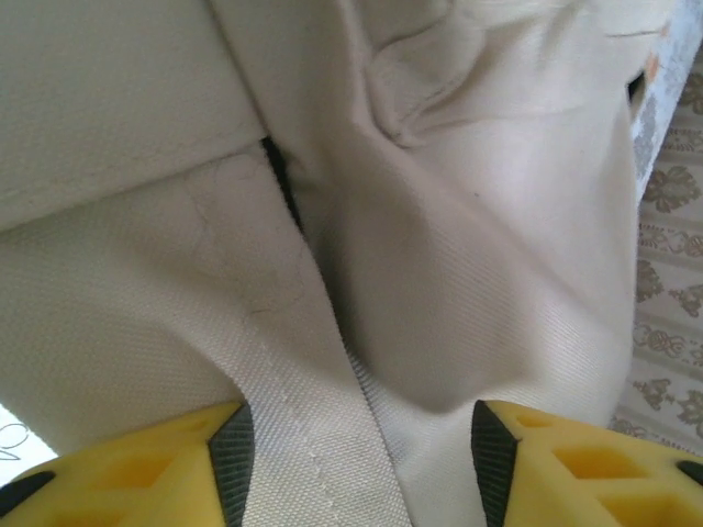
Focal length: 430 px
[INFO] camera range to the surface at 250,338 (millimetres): 97
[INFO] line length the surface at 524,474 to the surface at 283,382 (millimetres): 55
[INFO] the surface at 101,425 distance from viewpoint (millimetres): 86
